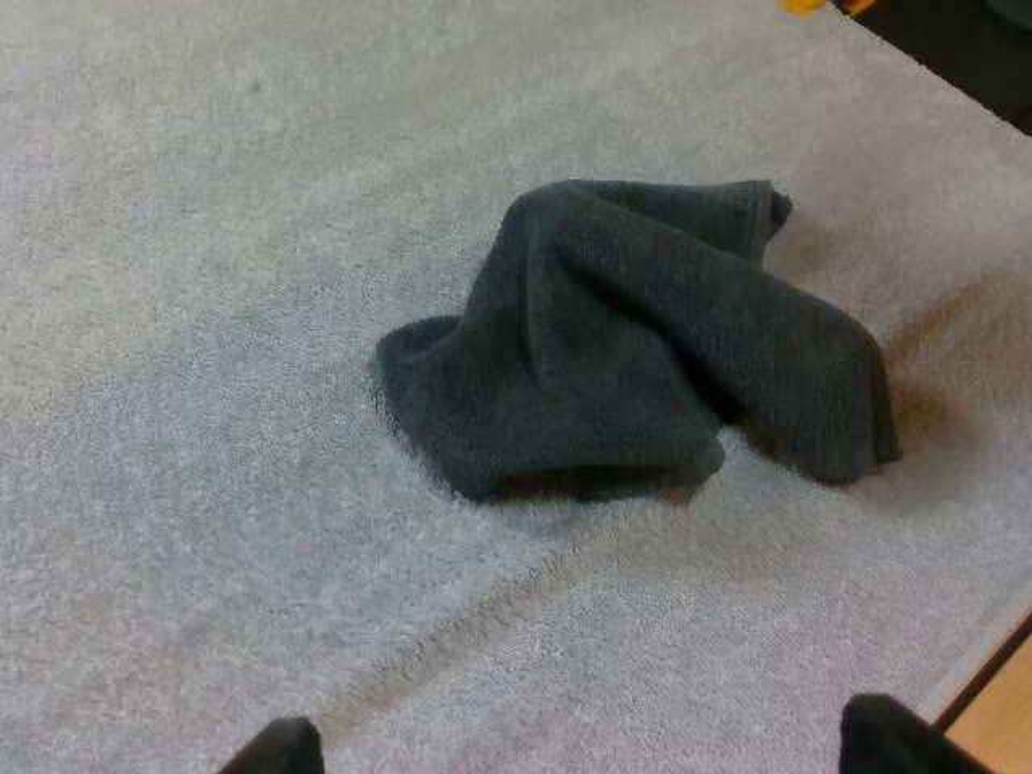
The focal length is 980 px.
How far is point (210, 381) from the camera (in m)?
0.431
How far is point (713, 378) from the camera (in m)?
0.448
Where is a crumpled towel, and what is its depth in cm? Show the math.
Pixel: (629, 339)
Edges: (378, 354), (858, 322)
Apparent size = √((858 − 378)² + (354 − 322)²) = 481 px
Actual size ≈ 21.5 cm
Depth = focal length × actual size / apparent size = 980 × 21.5 / 481 = 43.8 cm
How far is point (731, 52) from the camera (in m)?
0.625
